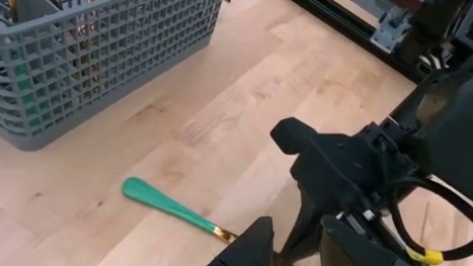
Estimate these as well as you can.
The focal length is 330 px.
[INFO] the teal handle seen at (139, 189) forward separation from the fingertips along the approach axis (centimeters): 19.6
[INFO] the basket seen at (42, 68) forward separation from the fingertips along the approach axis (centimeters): 16.9
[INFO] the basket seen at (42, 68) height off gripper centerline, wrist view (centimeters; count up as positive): +4.8
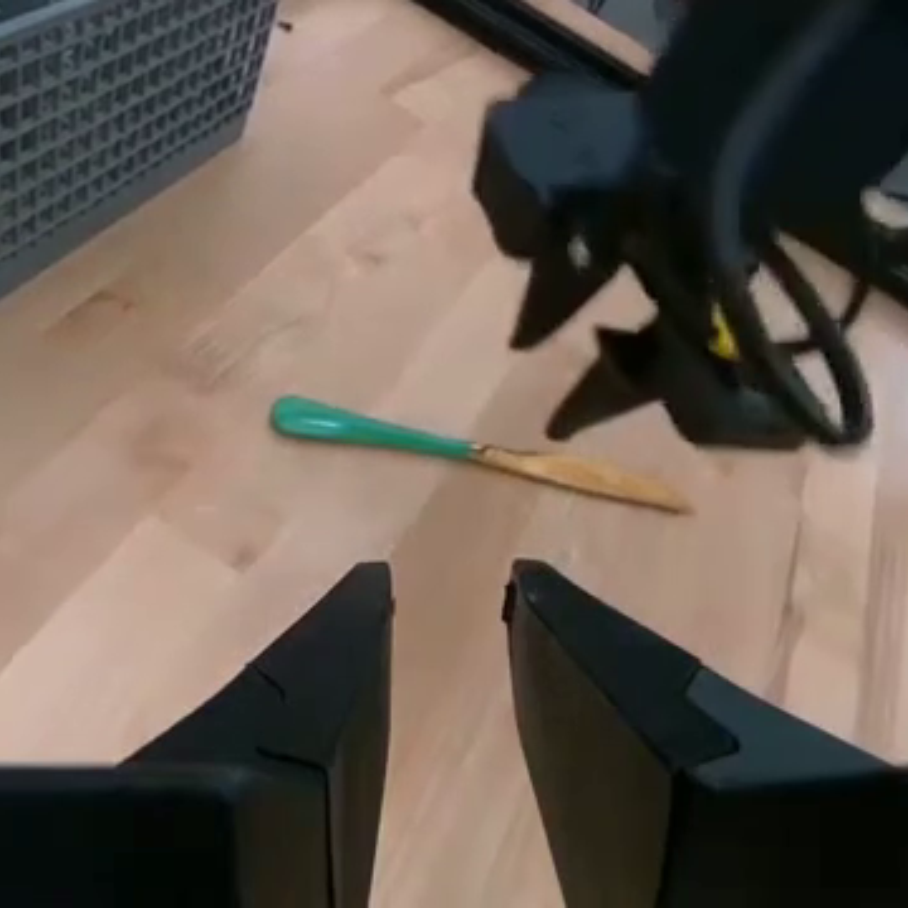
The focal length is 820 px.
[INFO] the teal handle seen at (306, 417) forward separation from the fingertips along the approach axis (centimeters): 26.5
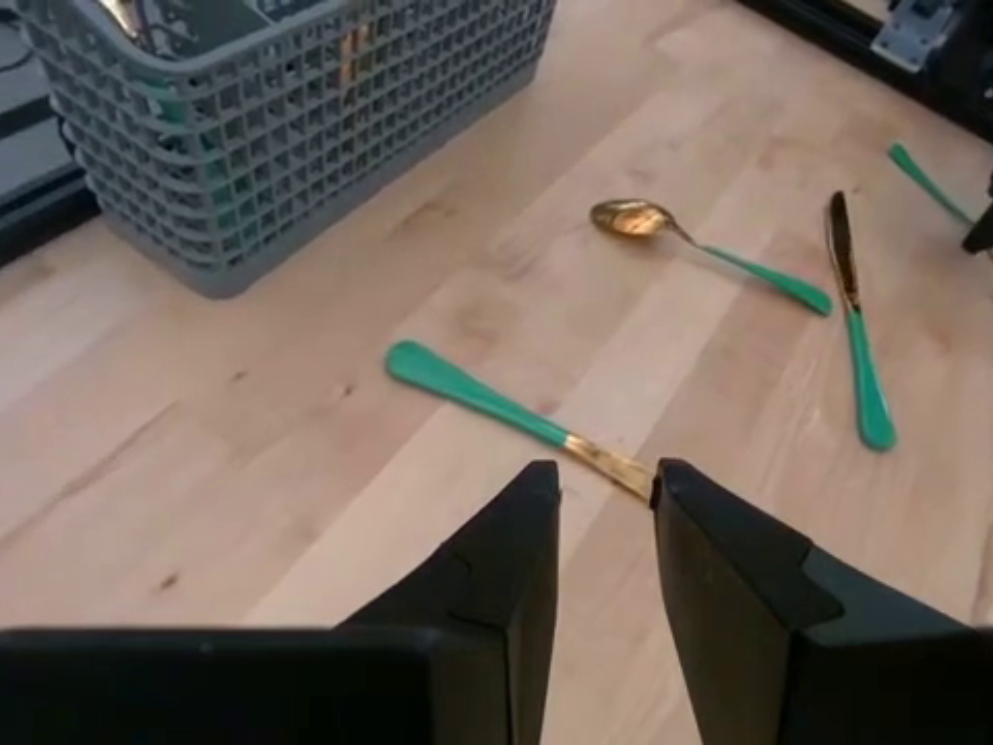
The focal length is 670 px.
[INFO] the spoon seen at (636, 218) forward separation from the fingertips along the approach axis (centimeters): 34.1
